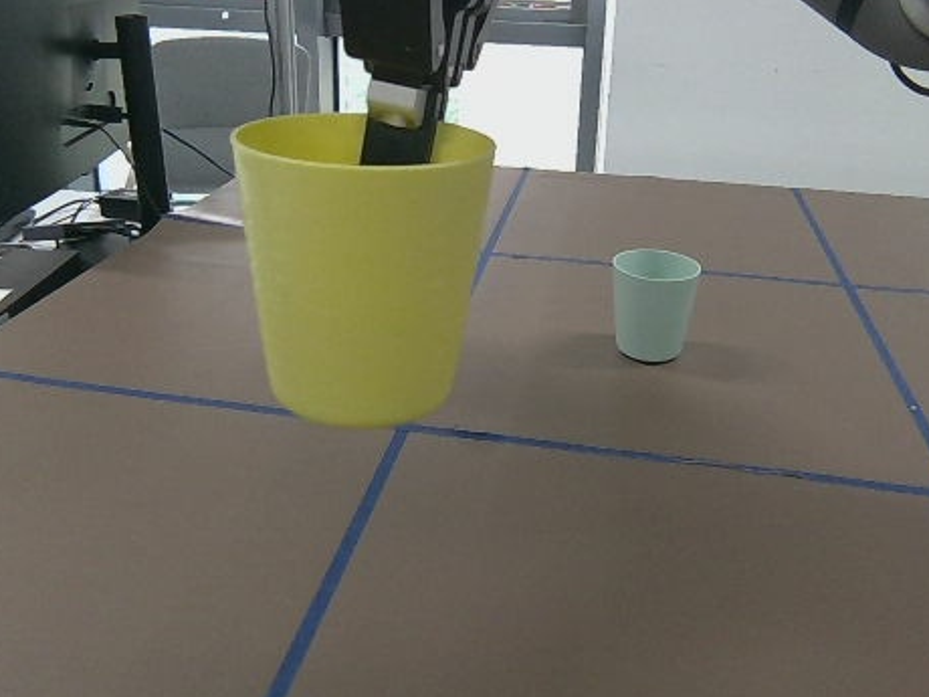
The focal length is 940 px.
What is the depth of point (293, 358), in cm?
28.3
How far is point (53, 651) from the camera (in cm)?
48.6
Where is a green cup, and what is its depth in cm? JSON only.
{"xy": [657, 281], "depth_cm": 79.9}
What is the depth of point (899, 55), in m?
0.538
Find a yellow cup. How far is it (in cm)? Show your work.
Pixel: (364, 251)
Opposite edges: (252, 260), (471, 283)
Span in the image = √((471 - 252)² + (283 - 260)²) = 220 px
Physical span ≈ 6.5 cm
Depth = focal length · physical span / span in the image = 940 · 6.5 / 220 = 27.8 cm
